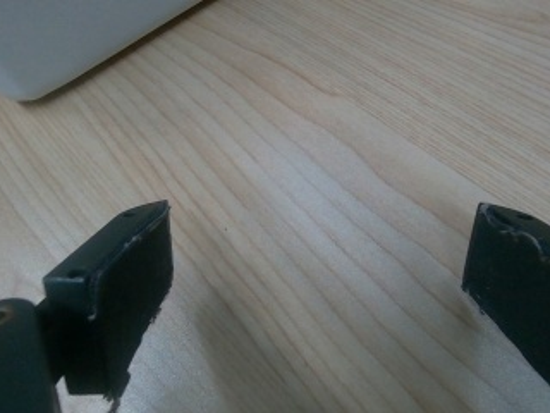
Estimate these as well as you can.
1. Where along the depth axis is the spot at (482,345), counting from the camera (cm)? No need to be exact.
I'd say 10 cm.
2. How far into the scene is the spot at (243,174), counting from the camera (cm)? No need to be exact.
The spot at (243,174) sits about 13 cm away.
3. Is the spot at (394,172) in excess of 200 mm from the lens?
No
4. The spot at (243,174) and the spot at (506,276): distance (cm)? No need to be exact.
Around 9 cm, point to point.
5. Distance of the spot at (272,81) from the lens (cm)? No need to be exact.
It's roughly 16 cm from the lens.
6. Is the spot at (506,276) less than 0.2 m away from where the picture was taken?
Yes
